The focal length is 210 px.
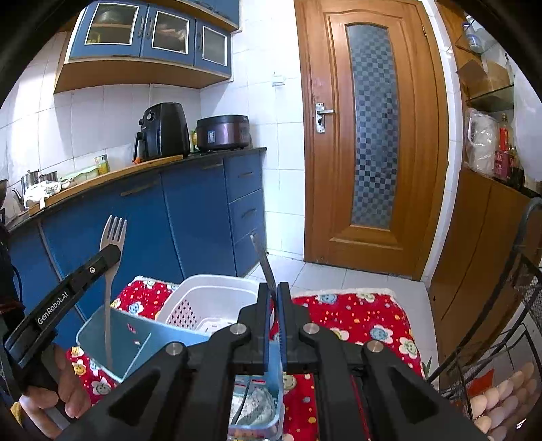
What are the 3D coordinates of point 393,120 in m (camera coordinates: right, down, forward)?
(0.664, -0.626, 0.864)

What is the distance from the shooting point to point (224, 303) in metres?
0.305

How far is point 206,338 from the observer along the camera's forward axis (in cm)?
14.5

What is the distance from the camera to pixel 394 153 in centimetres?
94.3

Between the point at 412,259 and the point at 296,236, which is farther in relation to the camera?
the point at 296,236

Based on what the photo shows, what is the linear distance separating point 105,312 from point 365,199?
4.093 feet

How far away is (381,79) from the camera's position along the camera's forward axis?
77.9cm

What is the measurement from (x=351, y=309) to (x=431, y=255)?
115.5cm

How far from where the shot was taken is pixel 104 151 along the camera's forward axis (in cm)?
75.0

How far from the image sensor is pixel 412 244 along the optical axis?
1.085 m

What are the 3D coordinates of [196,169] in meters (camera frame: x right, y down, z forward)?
(-0.316, -0.277, 0.800)

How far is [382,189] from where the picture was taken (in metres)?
1.058

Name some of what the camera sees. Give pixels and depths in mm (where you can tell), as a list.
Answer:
- air fryer (163, 130): 757 mm
- red flowered cloth (356, 315): 302 mm
- light blue box (136, 346)
- thin dark metal utensil (263, 261)
- wire rack (522, 315)
- white perforated basket (210, 298): 303 mm

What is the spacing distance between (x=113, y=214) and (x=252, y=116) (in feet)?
3.490

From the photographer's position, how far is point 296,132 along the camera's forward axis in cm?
113.9

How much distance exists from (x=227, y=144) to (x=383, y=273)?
4.170ft

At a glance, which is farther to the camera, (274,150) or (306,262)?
(306,262)

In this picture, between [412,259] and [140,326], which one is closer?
[140,326]
